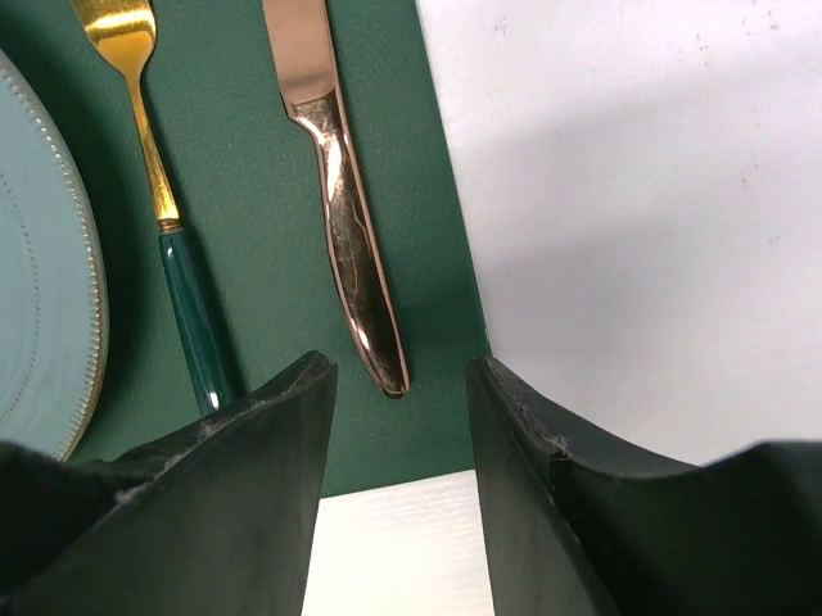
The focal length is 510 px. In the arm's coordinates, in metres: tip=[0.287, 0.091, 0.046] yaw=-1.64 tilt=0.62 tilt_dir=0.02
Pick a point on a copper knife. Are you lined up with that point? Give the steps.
Copper knife: pixel (341, 207)
Spot straight below the gripper: (406, 333)
Gap right in the picture ≈ -0.022 m
Gap up in the picture ≈ 0.045 m
Picture right, in the arm's axes = (cos(yaw), sin(yaw)) = (cos(-1.64), sin(-1.64)) = (-0.069, -0.998)
Picture up, in the arm's axes = (-sin(yaw), cos(yaw)) = (0.998, -0.069)
Move = gap right · picture right + gap up · picture up = -0.022 · (-0.069, -0.998) + 0.045 · (0.998, -0.069) = (0.046, 0.019) m
Target = tip + move = (0.287, 0.091) + (0.046, 0.019) = (0.333, 0.110) m
Distance to move = √(0.046² + 0.019²) = 0.050 m
Lined up (within 0.02 m)? 0.050 ≥ 0.02, so no
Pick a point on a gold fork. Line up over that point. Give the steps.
Gold fork: pixel (156, 168)
Spot straight below the gripper: (406, 333)
Gap right in the picture ≈ -0.085 m
Gap up in the picture ≈ 0.056 m
Picture right, in the arm's axes = (cos(yaw), sin(yaw)) = (cos(-1.64), sin(-1.64)) = (-0.069, -0.998)
Picture up, in the arm's axes = (-sin(yaw), cos(yaw)) = (0.998, -0.069)
Move = gap right · picture right + gap up · picture up = -0.085 · (-0.069, -0.998) + 0.056 · (0.998, -0.069) = (0.062, 0.081) m
Target = tip + move = (0.287, 0.091) + (0.062, 0.081) = (0.349, 0.172) m
Distance to move = √(0.062² + 0.081²) = 0.102 m
Already lined up (within 0.02 m)? 0.102 ≥ 0.02, so no
